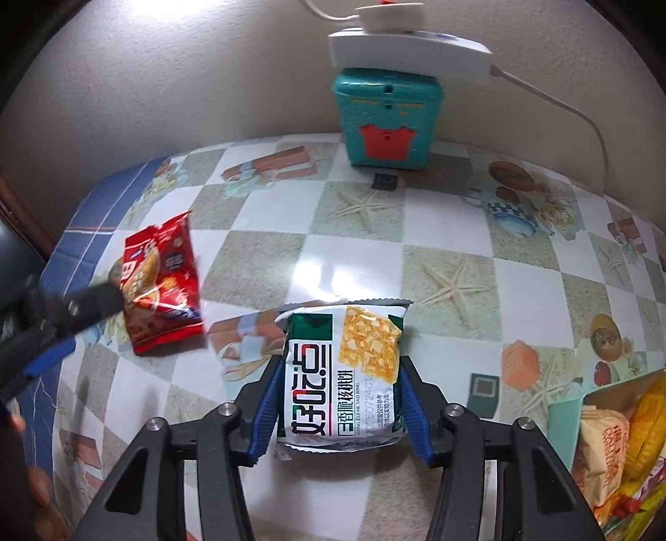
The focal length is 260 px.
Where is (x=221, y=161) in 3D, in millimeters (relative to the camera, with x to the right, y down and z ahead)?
(-132, -150, 243)

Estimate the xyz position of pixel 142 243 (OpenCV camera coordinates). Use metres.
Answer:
(-0.150, -0.038, 0.153)

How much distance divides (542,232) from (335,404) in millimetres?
212

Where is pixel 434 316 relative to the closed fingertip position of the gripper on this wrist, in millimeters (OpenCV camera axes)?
(56, -23, 13)

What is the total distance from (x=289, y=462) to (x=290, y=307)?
0.297ft

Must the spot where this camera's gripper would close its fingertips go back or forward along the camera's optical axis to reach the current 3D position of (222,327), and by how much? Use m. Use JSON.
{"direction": "forward", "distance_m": 0.022}

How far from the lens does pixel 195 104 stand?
0.703 ft

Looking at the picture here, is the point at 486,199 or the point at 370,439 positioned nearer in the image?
the point at 370,439

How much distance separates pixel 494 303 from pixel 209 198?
25.7cm

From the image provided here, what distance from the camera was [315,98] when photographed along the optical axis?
0.209 m

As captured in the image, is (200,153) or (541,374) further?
(200,153)

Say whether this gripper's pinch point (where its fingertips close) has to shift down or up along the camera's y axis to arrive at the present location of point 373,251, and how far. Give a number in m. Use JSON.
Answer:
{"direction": "up", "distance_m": 0.064}

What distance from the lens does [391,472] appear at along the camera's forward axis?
0.106 metres

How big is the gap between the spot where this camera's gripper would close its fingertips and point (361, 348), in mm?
27

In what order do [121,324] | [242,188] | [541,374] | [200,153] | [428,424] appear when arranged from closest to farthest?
[428,424] < [541,374] < [121,324] < [242,188] < [200,153]

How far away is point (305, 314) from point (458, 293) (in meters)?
0.096

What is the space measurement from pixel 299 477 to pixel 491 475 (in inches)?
4.18

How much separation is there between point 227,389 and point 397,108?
8.51 inches

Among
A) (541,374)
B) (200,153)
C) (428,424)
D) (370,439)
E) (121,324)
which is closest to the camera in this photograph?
(428,424)

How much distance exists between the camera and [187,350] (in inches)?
5.75

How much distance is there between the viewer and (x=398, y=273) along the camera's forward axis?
0.517 ft

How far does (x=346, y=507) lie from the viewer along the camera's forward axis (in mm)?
98

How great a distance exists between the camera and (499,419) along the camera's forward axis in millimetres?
110

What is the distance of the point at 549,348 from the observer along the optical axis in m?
0.122

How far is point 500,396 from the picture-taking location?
0.379 ft

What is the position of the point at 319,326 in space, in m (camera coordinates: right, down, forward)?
(-0.008, 0.015, 0.113)
